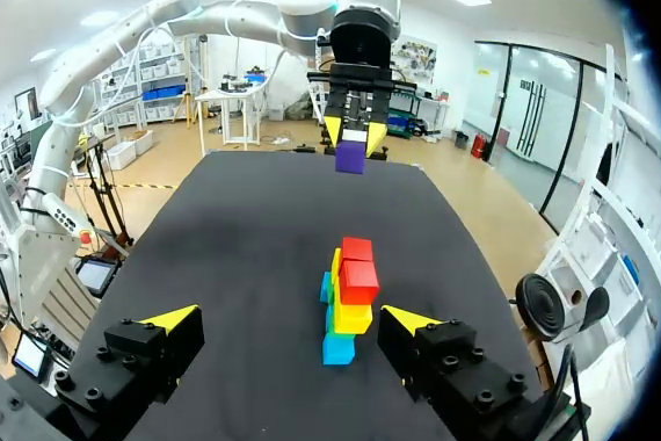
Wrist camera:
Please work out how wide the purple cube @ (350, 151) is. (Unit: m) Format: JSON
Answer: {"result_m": 0.029}
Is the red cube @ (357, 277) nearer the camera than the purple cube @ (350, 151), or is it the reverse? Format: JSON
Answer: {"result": "red cube"}
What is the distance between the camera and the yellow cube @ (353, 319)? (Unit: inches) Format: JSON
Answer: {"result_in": 8.2}
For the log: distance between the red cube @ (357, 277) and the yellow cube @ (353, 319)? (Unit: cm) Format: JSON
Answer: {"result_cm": 4.0}
